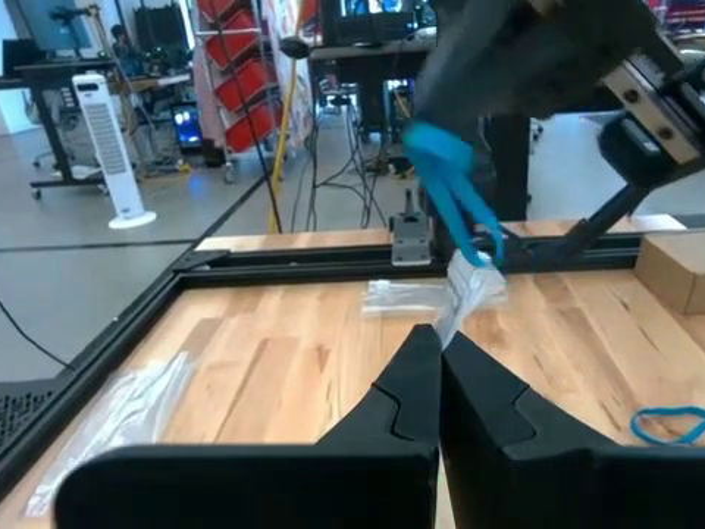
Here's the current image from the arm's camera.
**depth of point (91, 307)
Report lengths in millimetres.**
About 2353 mm.

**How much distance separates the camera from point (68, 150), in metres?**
It's roughly 4.174 m from the lens.

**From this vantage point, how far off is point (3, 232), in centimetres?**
Approximately 352.1 cm.

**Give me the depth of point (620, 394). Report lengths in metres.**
It's roughly 0.387 m from the lens.

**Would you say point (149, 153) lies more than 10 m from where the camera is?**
No

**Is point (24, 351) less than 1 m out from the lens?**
No

